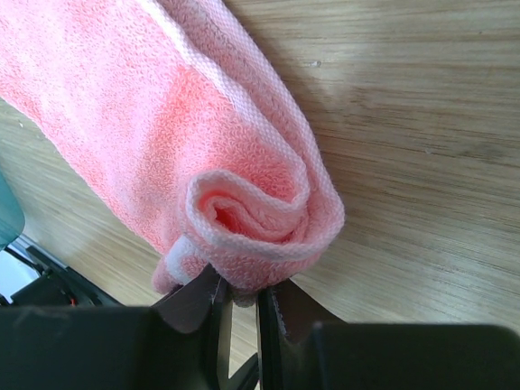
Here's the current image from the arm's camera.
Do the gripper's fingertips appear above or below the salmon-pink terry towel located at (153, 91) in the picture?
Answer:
Below
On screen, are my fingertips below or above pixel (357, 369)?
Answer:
Above
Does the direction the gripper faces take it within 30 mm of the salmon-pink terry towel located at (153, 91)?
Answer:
No
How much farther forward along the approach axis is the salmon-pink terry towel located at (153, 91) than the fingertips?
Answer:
About 39 mm
